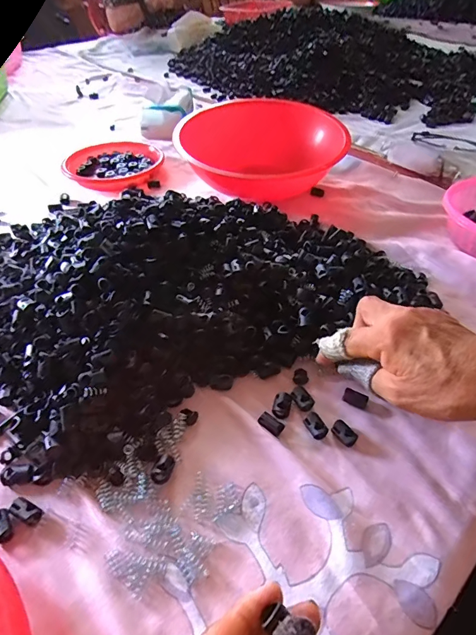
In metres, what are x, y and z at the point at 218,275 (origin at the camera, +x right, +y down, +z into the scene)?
(-0.020, -0.042, 0.399)

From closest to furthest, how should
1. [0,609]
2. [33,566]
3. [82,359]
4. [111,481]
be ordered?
[0,609]
[33,566]
[111,481]
[82,359]

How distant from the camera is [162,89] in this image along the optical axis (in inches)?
31.72

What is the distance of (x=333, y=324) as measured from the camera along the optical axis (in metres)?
0.367

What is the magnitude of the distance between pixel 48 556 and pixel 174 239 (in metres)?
0.279

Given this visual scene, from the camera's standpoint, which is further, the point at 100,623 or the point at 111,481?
the point at 111,481

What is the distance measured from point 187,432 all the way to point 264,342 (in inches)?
4.05

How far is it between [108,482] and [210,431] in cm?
8.1

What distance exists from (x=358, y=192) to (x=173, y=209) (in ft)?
1.034

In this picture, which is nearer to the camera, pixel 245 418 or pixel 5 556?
pixel 5 556

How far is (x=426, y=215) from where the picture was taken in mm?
558

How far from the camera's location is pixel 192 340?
0.345 m

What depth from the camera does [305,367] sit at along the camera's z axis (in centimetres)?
36.0

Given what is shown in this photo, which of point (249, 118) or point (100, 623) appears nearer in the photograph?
point (100, 623)

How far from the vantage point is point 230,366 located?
34.6 cm

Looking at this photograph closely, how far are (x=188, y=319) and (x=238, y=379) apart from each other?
0.225ft

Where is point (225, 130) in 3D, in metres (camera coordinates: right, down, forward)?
(-0.020, -0.303, 0.650)

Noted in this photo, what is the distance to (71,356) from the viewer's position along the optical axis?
0.315 meters

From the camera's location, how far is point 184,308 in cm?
35.7

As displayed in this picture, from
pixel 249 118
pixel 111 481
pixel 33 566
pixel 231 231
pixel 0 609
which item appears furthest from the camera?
pixel 249 118

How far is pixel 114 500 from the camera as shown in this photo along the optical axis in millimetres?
274

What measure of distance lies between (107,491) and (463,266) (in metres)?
0.437

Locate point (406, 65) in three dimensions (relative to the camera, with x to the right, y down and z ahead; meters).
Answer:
(0.534, -0.795, 1.269)
